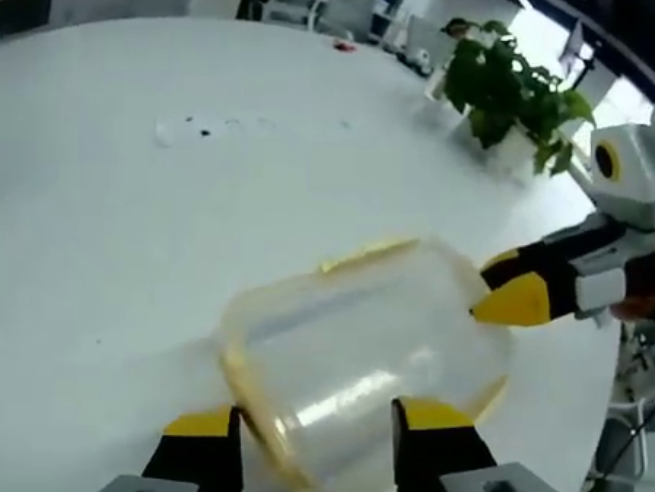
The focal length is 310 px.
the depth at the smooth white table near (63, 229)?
Maybe 17.3 cm.
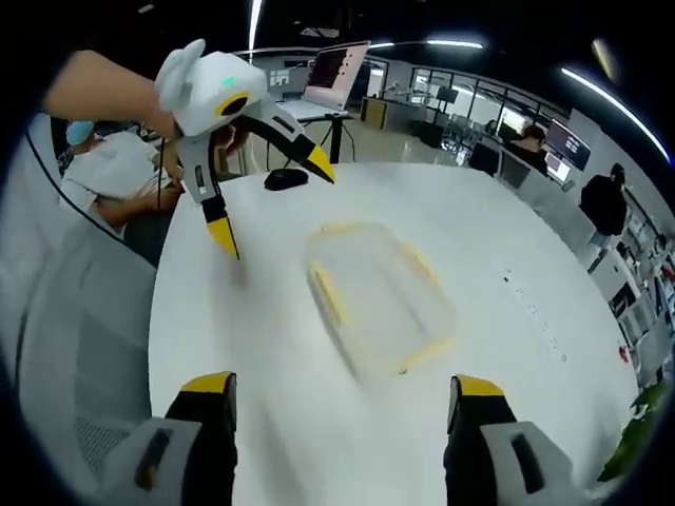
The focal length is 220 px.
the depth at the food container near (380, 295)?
Maybe 29.5 cm.
